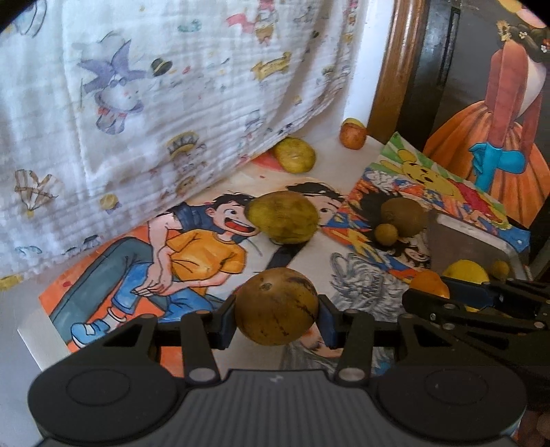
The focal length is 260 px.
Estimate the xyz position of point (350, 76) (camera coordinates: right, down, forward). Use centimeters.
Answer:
(18.6, -40.8, 52.9)

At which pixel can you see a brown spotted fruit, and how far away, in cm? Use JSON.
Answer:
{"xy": [275, 305], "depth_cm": 12.5}

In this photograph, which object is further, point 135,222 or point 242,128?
point 242,128

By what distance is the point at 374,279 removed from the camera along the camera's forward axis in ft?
0.788

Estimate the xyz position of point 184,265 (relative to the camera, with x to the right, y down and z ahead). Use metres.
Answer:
(-0.083, 0.025, 0.217)

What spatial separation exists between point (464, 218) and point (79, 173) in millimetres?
521

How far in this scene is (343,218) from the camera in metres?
0.315

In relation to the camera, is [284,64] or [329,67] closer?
[284,64]

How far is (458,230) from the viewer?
0.343 meters

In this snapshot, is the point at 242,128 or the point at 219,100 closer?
the point at 219,100

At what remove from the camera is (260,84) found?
0.243m

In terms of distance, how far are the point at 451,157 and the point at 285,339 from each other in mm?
905

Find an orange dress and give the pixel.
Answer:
(498,137)

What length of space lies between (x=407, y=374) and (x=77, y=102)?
20.8 centimetres

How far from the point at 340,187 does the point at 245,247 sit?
0.205 meters

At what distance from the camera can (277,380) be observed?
0.189ft

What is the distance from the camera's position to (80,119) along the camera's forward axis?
114mm

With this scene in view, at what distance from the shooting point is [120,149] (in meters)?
0.152

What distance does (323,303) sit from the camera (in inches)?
5.04

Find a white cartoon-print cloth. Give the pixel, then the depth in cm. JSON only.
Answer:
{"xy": [154, 103], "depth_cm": 15.6}
